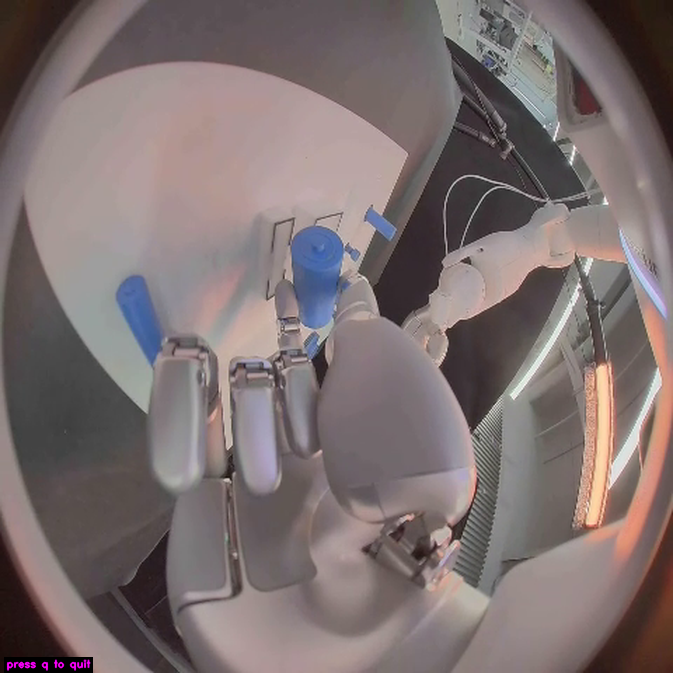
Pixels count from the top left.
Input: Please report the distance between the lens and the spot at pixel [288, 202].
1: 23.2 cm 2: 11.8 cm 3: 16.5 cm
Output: 2
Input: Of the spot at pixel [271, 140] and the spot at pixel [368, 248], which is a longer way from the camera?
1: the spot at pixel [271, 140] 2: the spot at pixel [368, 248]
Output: 2
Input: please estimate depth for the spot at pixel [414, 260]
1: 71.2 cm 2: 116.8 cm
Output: 1
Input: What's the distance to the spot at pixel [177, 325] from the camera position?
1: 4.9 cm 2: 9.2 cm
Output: 2
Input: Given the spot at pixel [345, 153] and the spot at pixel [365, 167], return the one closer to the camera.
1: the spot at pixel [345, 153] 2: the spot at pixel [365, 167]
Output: 1
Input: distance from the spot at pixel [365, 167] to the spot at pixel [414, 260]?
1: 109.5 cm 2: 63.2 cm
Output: 2
